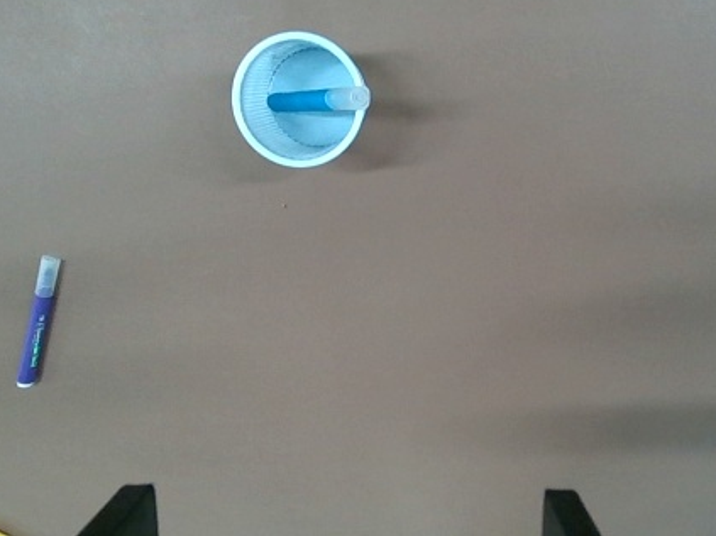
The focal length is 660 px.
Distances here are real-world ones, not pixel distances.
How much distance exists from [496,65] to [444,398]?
298mm

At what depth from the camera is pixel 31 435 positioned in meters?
0.655

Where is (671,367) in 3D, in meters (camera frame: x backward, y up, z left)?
(-0.575, -0.091, -0.284)

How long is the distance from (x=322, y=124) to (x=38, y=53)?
9.48 inches

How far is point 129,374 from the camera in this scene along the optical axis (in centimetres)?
62.7

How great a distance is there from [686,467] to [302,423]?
1.206ft

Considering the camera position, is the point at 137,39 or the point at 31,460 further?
the point at 31,460

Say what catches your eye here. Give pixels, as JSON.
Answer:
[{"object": "blue cup", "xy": [285, 132]}]

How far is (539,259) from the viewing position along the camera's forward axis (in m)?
0.559

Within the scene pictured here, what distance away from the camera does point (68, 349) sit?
2.051 feet

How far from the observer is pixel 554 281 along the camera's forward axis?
563mm

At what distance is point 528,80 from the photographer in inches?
20.47

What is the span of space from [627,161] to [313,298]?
29.2cm

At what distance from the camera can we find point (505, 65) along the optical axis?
51.8cm

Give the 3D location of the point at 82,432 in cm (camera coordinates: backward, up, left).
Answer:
(-64.9, -15.9, 26.6)

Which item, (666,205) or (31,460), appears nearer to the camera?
(666,205)

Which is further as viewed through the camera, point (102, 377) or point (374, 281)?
point (102, 377)

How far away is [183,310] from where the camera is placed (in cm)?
60.4
